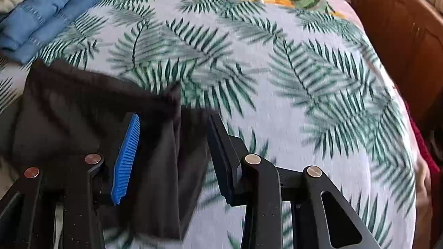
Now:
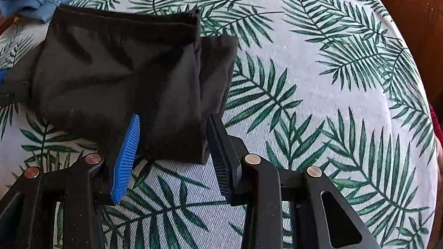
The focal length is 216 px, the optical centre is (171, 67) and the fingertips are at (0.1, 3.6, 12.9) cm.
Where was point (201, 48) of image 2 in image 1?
[181, 123]
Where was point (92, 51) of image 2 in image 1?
[70, 122]
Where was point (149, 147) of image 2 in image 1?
[130, 223]
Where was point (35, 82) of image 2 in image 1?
[14, 146]
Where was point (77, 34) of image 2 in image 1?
[54, 101]
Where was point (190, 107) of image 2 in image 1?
[169, 191]
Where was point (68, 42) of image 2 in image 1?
[46, 111]
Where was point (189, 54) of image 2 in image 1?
[168, 132]
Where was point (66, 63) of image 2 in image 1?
[43, 130]
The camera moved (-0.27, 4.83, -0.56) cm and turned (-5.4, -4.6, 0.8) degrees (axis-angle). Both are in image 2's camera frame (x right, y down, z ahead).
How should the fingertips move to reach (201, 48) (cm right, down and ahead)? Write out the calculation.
Same point in image 1: (181, 123)
Lens distortion: small
With the camera's turn undone = (181, 123) rotated by (5.4, 4.6, -0.8) degrees = (199, 102)
Disparity in y = 102 - 48 = 54 px
Pixels from centre = 102 - 67 = 35 px
Depth = (focal length * move down - pixels from centre * move ahead) / disparity = (216 * 4.83 - 35 * (-0.56)) / 54 = (1043.28 - (-19.6)) / 54 = 1062.88 / 54 = 19.7 cm
Right of the camera = (x - centre x) * depth / focal length = (201 - 171) * 19.7 / 216 = 2.7 cm
Down from the camera = (y - centre y) * depth / focal length = (48 - 67) * 19.7 / 216 = -1.7 cm
Offset = (right, down, depth) - fingertips = (2.7, -1.7, 19.7) - (0.1, 3.6, 12.9) = (2.6, -5.3, 6.8) cm
Between the fingers? no
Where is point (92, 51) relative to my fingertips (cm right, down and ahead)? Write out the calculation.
Same point in image 1: (70, 122)
Lens distortion: too large to triangulate
Estimated depth ~ 18.2 cm
Right of the camera ~ -7.1 cm
Down from the camera ~ -1.4 cm
Offset = (right, down, depth) - fingertips = (-7.1, -1.4, 18.2) - (0.1, 3.6, 12.9) = (-7.2, -5.0, 5.3) cm
Between the fingers? no
